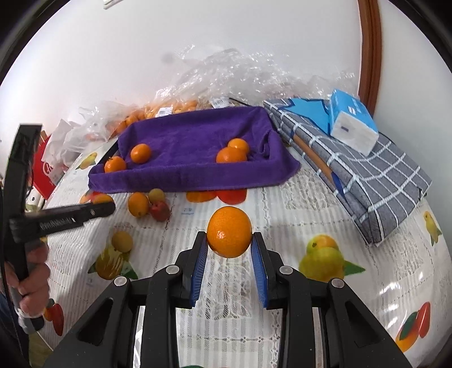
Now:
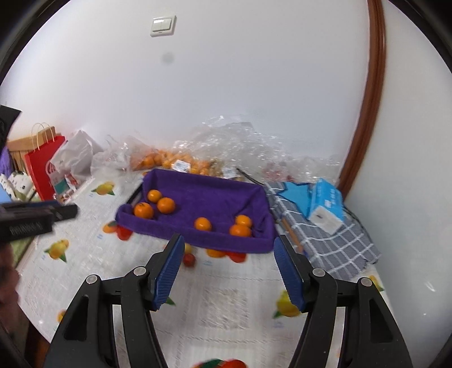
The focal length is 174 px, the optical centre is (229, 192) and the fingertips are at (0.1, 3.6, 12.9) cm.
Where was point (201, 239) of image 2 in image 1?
[178, 179]
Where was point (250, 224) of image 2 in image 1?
[246, 147]
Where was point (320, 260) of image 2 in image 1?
[361, 185]
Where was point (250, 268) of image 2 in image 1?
[252, 210]
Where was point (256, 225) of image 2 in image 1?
[257, 148]
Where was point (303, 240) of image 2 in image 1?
[330, 157]
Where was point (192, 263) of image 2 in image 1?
[166, 214]
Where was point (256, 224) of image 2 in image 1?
[258, 148]
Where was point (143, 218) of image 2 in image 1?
[111, 172]
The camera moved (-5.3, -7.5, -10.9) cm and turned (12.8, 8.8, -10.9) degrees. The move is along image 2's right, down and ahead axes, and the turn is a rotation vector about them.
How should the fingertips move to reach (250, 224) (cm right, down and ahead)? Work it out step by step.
Same point in image 1: (246, 147)
Lens distortion: small
Corrected for the turn = (246, 147) rotated by (-12.8, -8.8, 10.9) degrees = (223, 188)
Shift in y = 188 − 224 = -36 px
Pixels from centre = 188 − 192 = -4 px
Depth = (focal length × move down − pixels from centre × move ahead) ÷ shift = (174 × (-7.5) − (-4) × (-10.9)) ÷ (-36) = (-1305 − 43.6) ÷ (-36) = -1348.6 ÷ (-36) = 37.5 cm
Right of the camera = (x − centre x) × depth ÷ focal length = (250 − 229) × 37.5 ÷ 174 = 4.5 cm
Down from the camera = (y − centre y) × depth ÷ focal length = (224 − 192) × 37.5 ÷ 174 = 6.9 cm
From the fingertips = (right, down, depth) − fingertips = (4.5, 6.9, 37.5) − (0.1, 3.6, 12.9) = (4.4, 3.3, 24.6) cm
Between the fingers? no
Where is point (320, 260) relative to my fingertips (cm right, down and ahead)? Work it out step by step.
Same point in image 1: (361, 185)
Lens distortion: too large to triangulate
Estimated depth ≈ 28.7 cm
Right of the camera ≈ 17.7 cm
Down from the camera ≈ 13.1 cm
From the fingertips = (right, down, depth) − fingertips = (17.7, 13.1, 28.7) − (0.1, 3.6, 12.9) = (17.6, 9.5, 15.8) cm
Between the fingers? no
